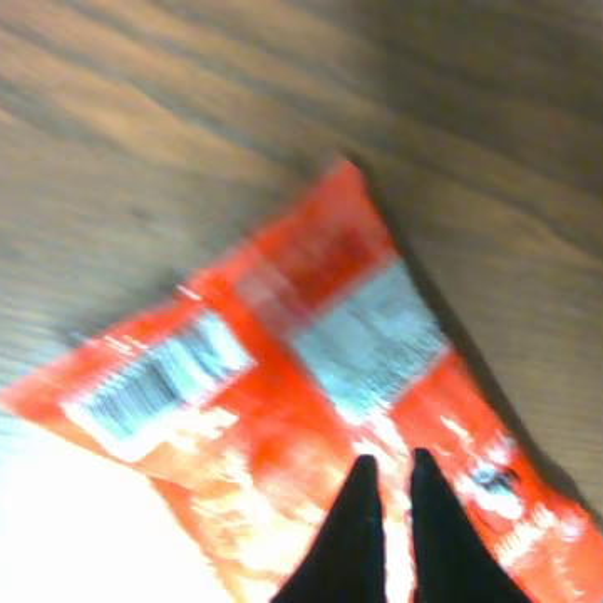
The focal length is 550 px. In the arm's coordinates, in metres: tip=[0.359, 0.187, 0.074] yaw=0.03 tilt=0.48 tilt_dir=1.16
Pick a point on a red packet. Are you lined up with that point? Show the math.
Red packet: pixel (292, 371)
Going straight down, the gripper lands at: (340, 430)
Error right in the picture ~ -0.014 m
Error up in the picture ~ 0.016 m
Picture right, in the arm's axes = (cos(yaw), sin(yaw)) = (cos(0.03), sin(0.03)) = (1.000, 0.030)
Picture up, in the arm's axes = (-sin(yaw), cos(yaw)) = (-0.030, 1.000)
Move = error right * picture right + error up * picture up = -0.014 * (1.000, 0.030) + 0.016 * (-0.030, 1.000) = (-0.014, 0.016) m
Goal = tip + move = (0.359, 0.187) + (-0.014, 0.016) = (0.345, 0.203) m
Distance to move = sqrt((-0.014)**2 + 0.016**2) = 0.021 m
Lined up (within 0.02 m)? 0.021 >= 0.02, so no
